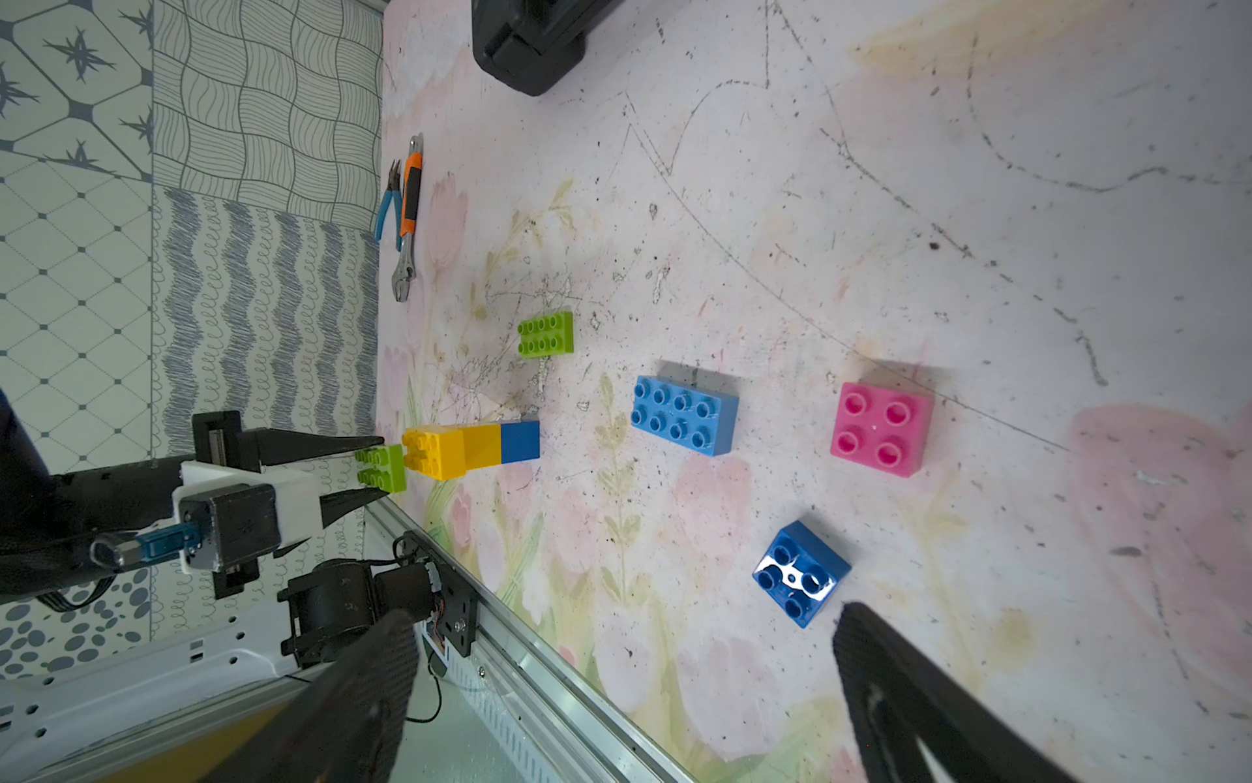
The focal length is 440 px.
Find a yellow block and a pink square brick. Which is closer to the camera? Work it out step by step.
Yellow block: at (484, 433), depth ~ 35.3 cm
Pink square brick: at (884, 417), depth ~ 18.3 cm
Depths: 18.3 < 35.3
Closer: pink square brick
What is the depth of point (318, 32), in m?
0.656
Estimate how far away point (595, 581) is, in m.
0.343
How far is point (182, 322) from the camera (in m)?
0.580
